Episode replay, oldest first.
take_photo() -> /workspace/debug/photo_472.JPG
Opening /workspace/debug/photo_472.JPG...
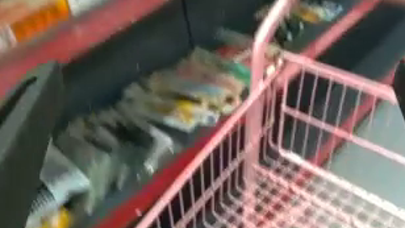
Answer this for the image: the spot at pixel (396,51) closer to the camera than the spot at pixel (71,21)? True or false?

false

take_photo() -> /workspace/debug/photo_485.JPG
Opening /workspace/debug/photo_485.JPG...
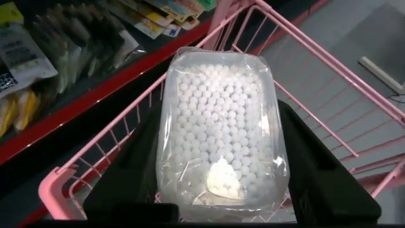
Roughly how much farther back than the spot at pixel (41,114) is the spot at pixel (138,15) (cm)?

about 11.7cm

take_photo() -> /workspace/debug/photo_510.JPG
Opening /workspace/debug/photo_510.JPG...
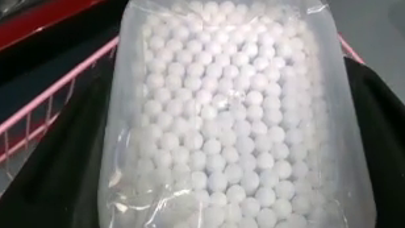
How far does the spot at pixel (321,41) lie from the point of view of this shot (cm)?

about 11.5cm

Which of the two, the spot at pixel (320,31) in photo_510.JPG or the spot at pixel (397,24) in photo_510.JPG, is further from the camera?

the spot at pixel (397,24) in photo_510.JPG

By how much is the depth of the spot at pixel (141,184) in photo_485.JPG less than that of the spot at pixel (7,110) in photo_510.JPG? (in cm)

91.2cm

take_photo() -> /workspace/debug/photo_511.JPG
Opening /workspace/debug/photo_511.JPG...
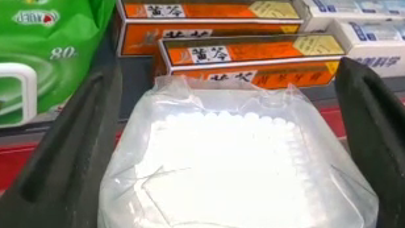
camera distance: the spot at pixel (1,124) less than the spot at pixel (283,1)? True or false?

true

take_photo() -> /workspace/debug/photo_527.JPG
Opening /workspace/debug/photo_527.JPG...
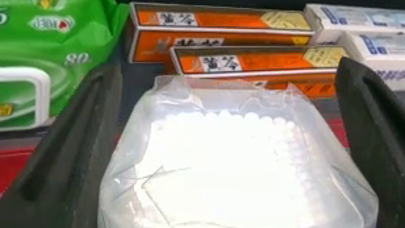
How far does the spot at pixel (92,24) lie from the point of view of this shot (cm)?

about 27.0cm

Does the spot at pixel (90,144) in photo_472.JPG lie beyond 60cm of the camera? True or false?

true

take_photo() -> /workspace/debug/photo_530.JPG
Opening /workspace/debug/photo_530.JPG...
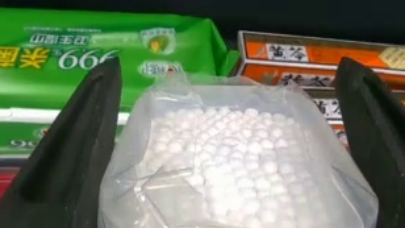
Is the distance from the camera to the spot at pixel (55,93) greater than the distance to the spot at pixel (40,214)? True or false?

true

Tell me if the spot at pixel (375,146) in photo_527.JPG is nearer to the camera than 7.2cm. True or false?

false

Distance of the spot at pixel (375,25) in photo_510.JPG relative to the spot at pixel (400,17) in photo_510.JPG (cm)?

about 11.0cm

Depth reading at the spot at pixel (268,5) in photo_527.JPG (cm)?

about 54.1cm

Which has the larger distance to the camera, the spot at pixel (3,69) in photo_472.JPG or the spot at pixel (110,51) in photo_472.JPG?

the spot at pixel (110,51) in photo_472.JPG

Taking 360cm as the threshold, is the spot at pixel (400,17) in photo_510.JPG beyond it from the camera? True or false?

false

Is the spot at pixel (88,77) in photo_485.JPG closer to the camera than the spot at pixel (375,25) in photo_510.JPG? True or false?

true

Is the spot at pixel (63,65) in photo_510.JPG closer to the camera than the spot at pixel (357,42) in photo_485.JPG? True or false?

true

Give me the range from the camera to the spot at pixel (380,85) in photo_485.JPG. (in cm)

about 119.5cm

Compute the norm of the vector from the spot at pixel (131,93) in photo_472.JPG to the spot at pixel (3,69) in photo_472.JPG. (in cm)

about 50.7cm

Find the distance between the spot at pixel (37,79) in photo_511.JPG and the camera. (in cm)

about 27.2cm

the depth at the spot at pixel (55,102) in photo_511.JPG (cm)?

about 30.2cm

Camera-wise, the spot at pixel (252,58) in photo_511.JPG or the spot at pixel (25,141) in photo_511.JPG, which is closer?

the spot at pixel (25,141) in photo_511.JPG

